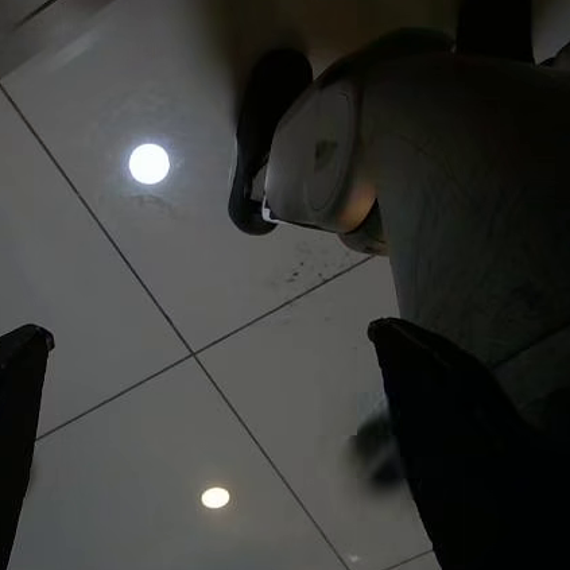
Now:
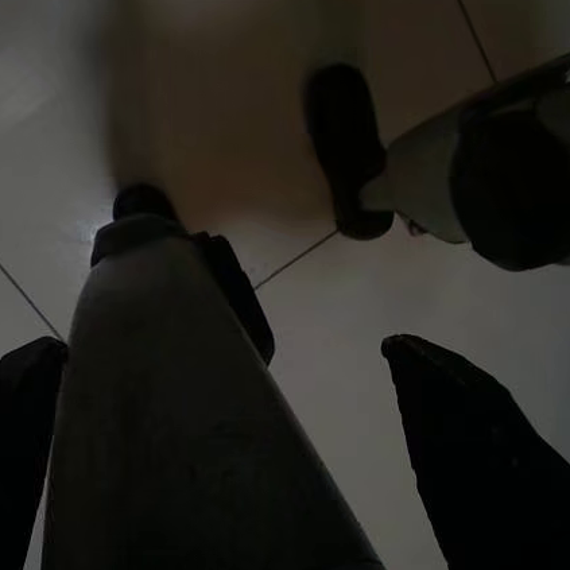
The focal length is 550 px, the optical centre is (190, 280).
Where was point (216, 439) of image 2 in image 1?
on the gripper
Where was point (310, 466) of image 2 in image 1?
on the gripper
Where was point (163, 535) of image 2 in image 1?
on the gripper
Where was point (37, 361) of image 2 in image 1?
on the gripper
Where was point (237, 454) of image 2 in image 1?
on the gripper
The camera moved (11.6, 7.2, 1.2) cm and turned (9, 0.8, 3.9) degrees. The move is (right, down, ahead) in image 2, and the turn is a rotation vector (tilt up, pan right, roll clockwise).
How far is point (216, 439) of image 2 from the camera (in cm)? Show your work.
Same point in image 1: it moves with the camera, so can't triangulate
Depth ≈ 10.7 cm
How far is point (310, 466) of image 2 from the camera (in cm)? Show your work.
Same point in image 1: it moves with the camera, so can't triangulate
Depth ≈ 10.3 cm
